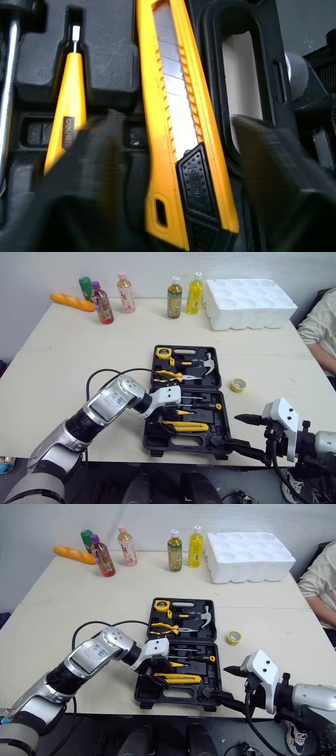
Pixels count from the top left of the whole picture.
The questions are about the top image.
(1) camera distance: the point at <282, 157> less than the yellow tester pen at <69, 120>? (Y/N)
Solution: Y
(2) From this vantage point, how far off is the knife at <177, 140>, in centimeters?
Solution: 10.3 cm
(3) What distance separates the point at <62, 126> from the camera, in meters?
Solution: 0.095 m
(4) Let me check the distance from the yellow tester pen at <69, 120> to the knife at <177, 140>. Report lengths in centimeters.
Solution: 4.7 cm
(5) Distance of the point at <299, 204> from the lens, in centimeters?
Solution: 6.1 cm
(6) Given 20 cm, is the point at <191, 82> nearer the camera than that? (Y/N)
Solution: Y
